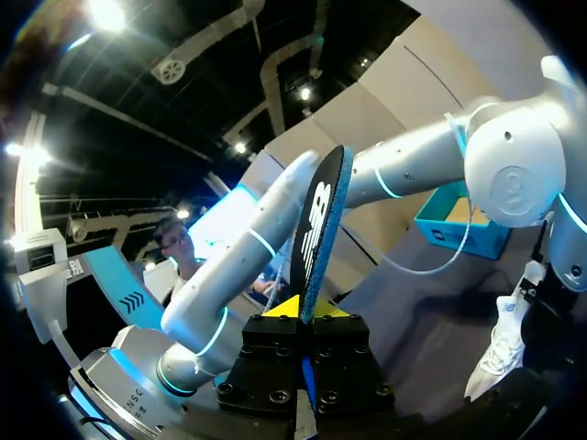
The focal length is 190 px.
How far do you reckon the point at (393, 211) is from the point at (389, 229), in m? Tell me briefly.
Straight line: 0.21 metres.
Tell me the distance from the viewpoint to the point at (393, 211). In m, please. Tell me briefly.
Around 1.97 metres.
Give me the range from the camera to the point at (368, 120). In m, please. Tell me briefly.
I'd estimate 1.92 metres.
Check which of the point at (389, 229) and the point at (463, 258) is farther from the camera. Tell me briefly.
It would be the point at (389, 229).
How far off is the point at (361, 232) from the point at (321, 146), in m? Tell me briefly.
Looks like 0.98 metres.
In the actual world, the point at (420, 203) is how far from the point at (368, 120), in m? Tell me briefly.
The distance is about 1.14 metres.
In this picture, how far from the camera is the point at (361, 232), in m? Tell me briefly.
About 1.90 metres from the camera.
